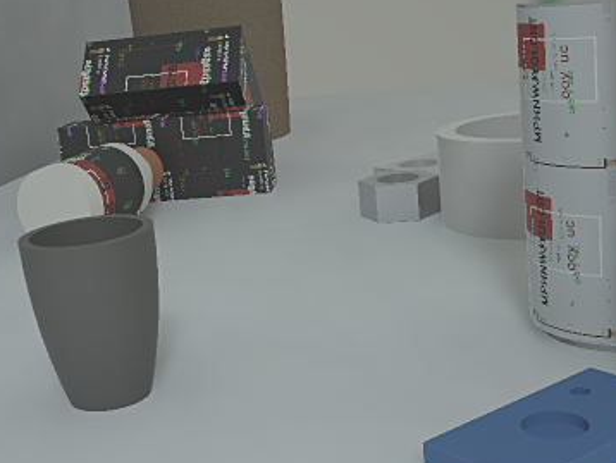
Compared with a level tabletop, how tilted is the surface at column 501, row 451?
Approx. 0 deg
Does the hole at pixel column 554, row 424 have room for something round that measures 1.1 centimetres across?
Yep
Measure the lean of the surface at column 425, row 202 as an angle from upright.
Approx. 0 deg
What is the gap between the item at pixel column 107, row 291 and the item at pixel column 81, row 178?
Approx. 19.1 centimetres
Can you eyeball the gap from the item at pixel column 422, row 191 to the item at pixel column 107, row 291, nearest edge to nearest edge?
Approx. 21.6 centimetres
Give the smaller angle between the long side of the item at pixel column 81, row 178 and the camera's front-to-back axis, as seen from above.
Approx. 21 deg
